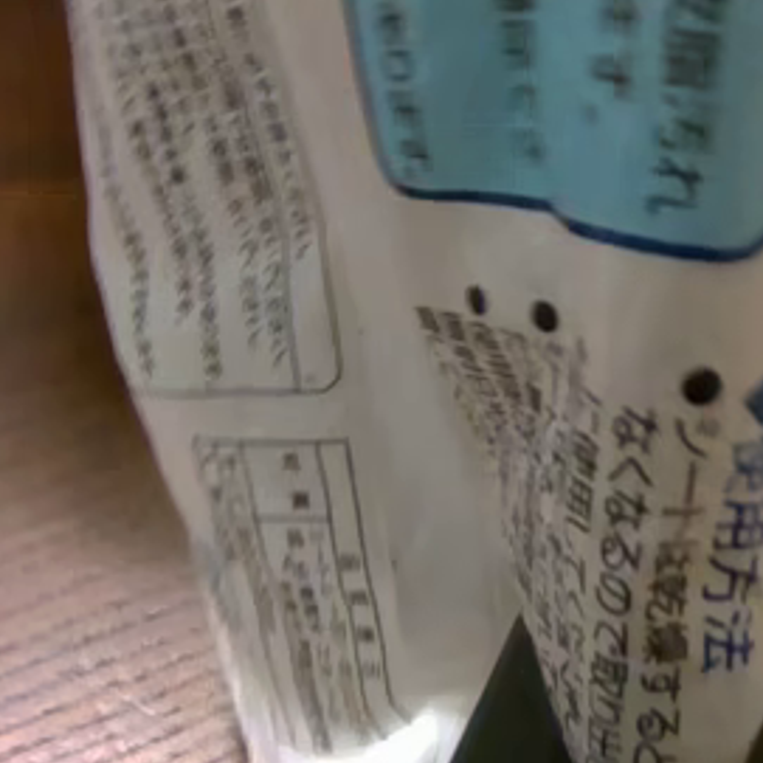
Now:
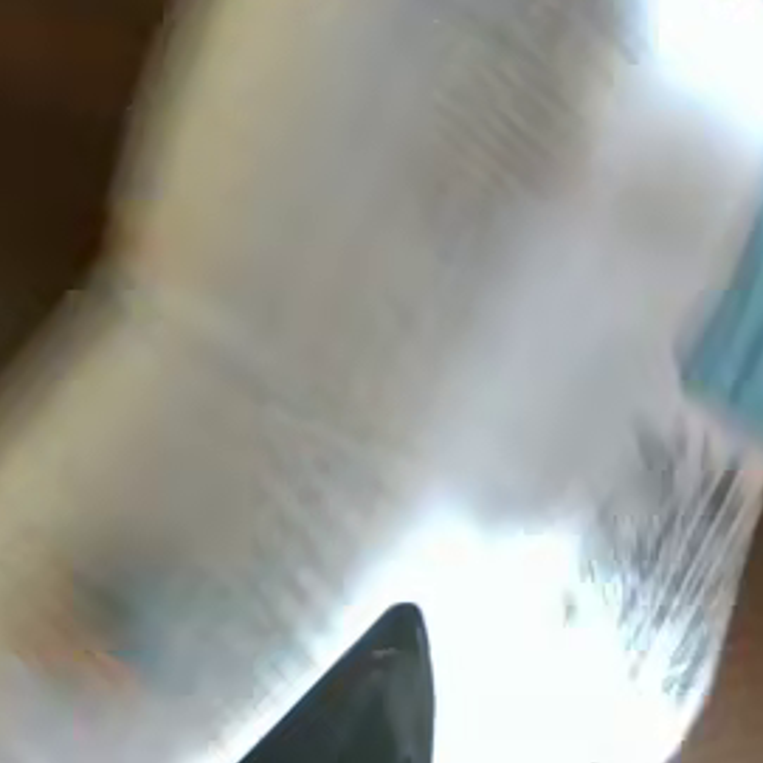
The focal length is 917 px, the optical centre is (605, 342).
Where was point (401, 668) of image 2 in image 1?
on the gripper
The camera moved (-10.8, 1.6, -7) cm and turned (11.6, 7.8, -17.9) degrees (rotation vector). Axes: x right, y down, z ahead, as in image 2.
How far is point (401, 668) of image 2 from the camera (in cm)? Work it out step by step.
Match in image 1: it moves with the camera, so can't triangulate
Depth ≈ 8.2 cm
